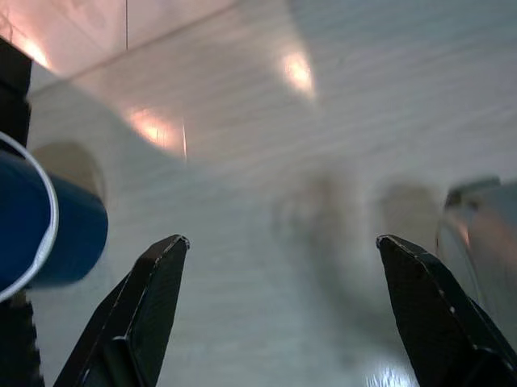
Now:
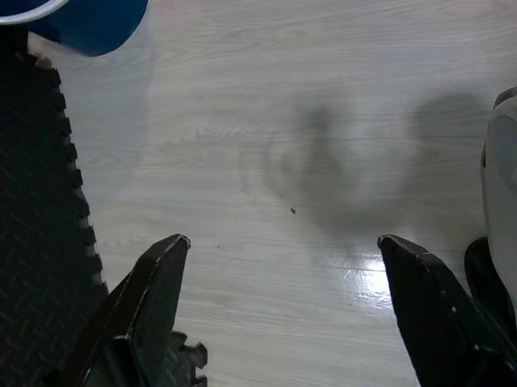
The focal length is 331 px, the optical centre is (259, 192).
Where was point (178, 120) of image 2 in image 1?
hidden
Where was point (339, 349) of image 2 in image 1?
out of view
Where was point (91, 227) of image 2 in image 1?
out of view
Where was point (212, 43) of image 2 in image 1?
hidden
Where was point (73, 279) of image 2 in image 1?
out of view
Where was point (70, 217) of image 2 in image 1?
out of view
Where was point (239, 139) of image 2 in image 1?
[189, 360]
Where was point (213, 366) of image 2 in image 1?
out of view
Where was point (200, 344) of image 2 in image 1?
out of view
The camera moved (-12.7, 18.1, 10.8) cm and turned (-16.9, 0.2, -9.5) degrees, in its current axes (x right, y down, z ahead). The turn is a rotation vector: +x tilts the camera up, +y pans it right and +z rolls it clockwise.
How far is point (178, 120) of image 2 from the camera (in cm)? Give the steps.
Match in image 1: hidden, so can't triangulate
Depth by eye ≈ 57.1 cm
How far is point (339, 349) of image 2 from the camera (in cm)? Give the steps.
Match in image 1: out of view, so can't triangulate
Depth by eye ≈ 50.6 cm
